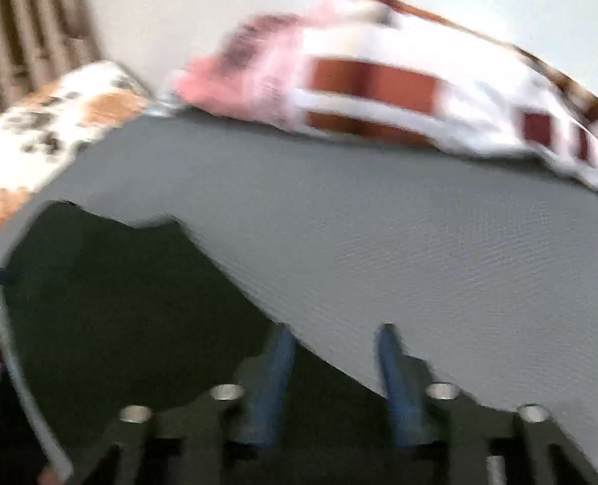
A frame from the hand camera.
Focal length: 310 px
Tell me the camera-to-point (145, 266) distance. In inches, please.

10.6

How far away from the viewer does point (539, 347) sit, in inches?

6.9

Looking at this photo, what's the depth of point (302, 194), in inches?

13.5

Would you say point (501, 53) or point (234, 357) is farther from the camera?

point (501, 53)

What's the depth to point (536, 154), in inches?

10.8

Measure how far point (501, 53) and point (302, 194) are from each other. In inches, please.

12.3

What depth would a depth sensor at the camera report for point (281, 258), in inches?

11.2

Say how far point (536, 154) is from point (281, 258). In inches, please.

12.2

